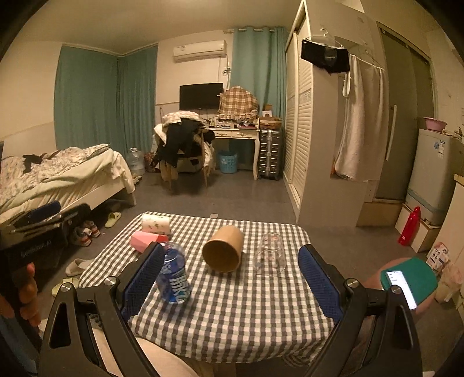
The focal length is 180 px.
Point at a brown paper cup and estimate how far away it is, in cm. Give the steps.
Position in the image: (223, 249)
Opposite edges: (203, 245), (242, 251)
Apparent size = √((242 − 203)² + (251 − 245)²) = 39 px
Physical size ≈ 8.7 cm
Distance from the camera = focal length × physical size / apparent size = 180 × 8.7 / 39 = 40.2 cm
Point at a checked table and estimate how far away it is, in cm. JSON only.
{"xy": [238, 313], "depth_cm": 28.4}
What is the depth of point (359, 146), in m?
1.05
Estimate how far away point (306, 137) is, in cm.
156.3
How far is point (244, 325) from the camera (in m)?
0.26
